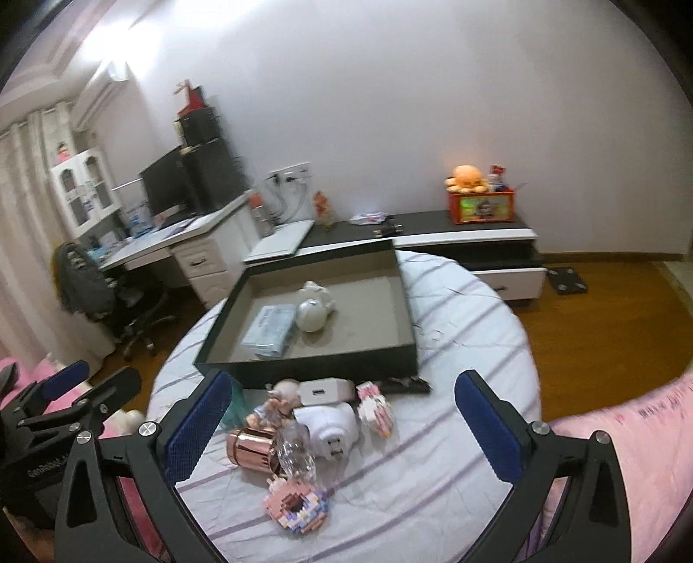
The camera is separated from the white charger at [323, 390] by 24.4 centimetres.
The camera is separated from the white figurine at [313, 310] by 35.7 centimetres.
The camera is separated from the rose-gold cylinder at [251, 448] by 21.6 centimetres.
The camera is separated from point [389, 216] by 137.8 centimetres.
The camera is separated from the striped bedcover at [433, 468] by 19.6 centimetres.
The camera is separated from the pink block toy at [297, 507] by 18.1 centimetres.
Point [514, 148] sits 106.0 centimetres from the camera.
